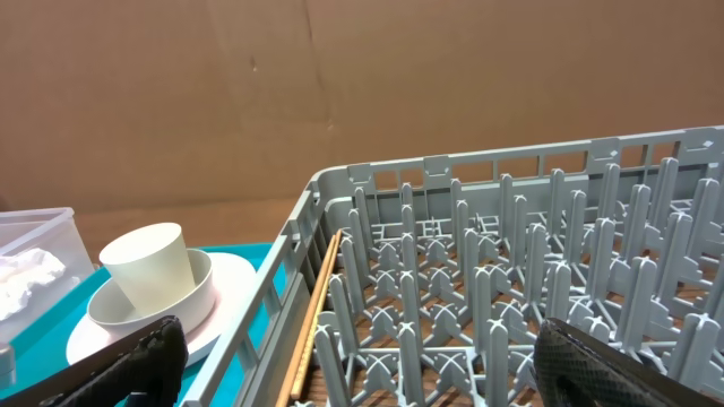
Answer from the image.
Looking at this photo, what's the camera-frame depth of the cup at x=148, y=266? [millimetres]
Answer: 348mm
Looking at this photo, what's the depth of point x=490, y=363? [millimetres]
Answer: 225mm
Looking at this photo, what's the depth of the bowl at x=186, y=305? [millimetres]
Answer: 348mm
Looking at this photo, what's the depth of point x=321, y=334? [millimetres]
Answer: 224mm
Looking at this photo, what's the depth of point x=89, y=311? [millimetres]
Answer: 343mm
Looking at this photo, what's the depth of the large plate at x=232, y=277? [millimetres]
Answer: 422mm
